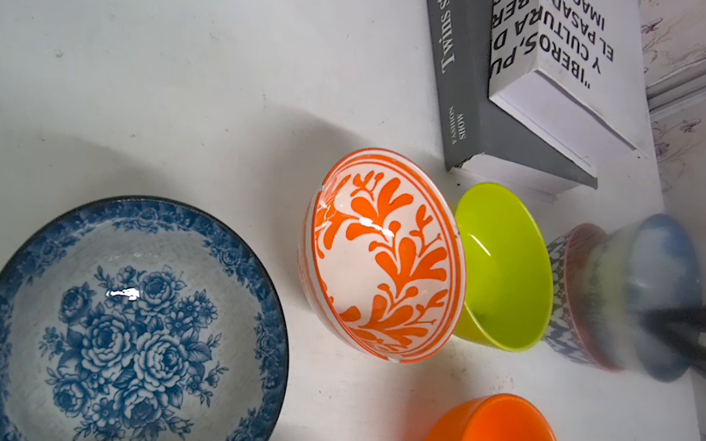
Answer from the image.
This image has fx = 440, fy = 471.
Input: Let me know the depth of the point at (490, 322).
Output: 35.2 cm.
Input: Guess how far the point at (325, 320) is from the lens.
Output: 23.1 cm.
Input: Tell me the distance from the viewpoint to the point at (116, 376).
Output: 18.4 cm.
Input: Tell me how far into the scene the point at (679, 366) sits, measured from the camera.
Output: 36.5 cm.
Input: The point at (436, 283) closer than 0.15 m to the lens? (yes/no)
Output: No.
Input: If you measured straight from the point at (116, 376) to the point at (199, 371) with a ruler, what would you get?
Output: 3.9 cm.
